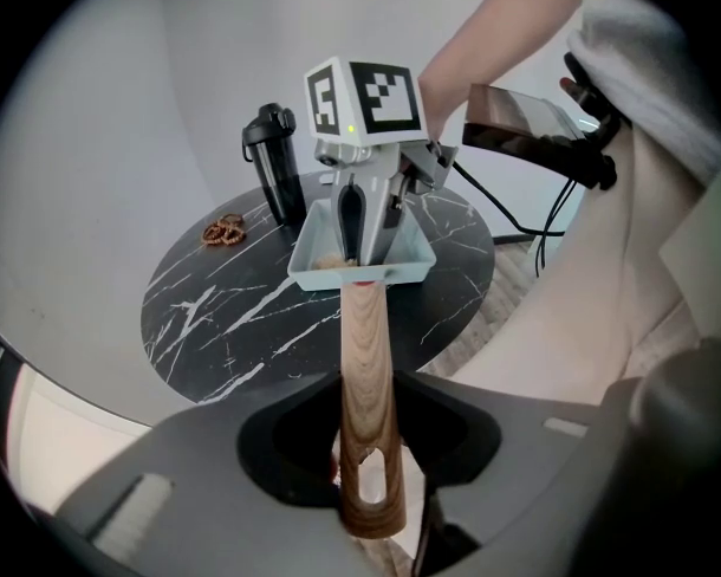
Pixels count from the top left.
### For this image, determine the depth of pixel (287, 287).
220 millimeters

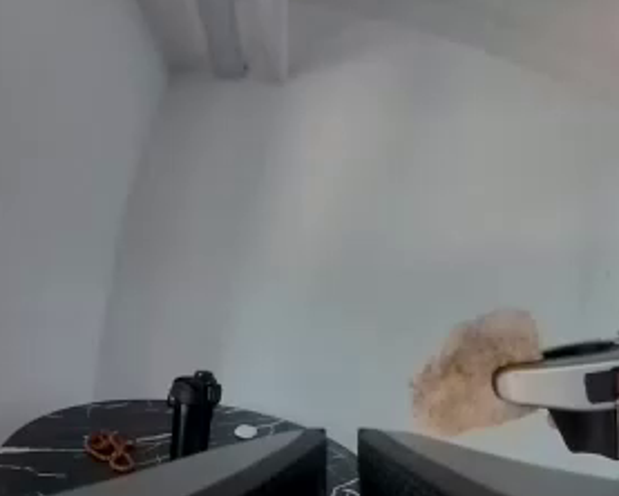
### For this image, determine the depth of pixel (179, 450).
564 millimeters

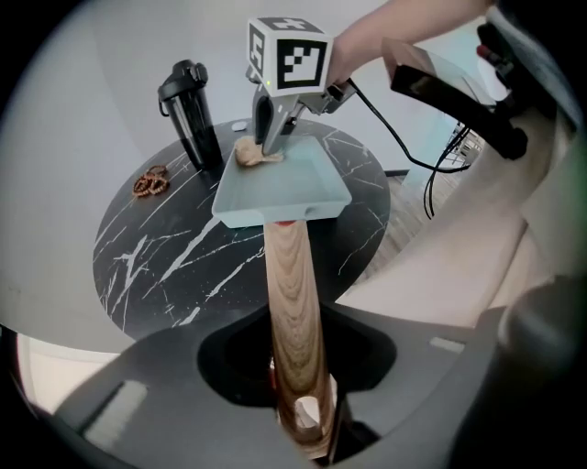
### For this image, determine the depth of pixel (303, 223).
125 millimeters

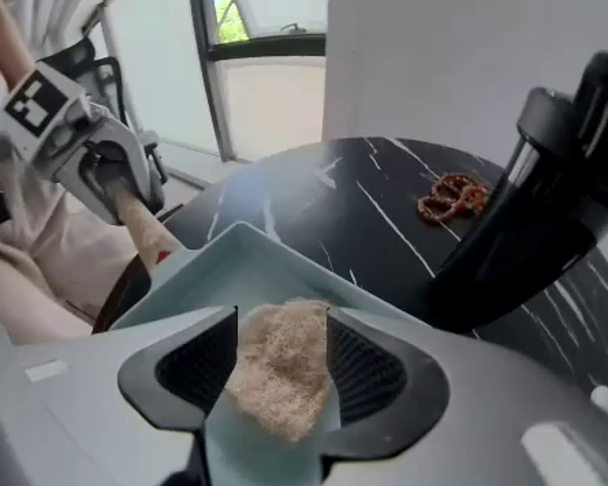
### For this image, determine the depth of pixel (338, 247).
232 millimeters

